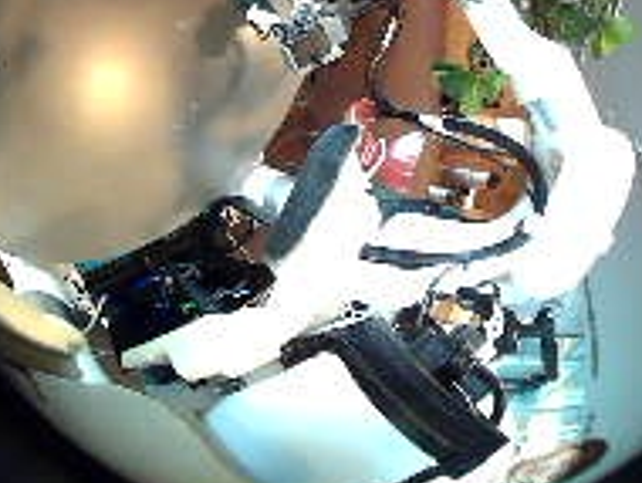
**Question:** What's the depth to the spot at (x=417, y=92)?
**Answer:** 340.7 centimetres

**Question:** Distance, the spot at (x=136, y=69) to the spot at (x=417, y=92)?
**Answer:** 415.8 centimetres

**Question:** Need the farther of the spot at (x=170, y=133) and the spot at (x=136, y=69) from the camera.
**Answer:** the spot at (x=170, y=133)

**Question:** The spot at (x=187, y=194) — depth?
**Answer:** 40.8 centimetres

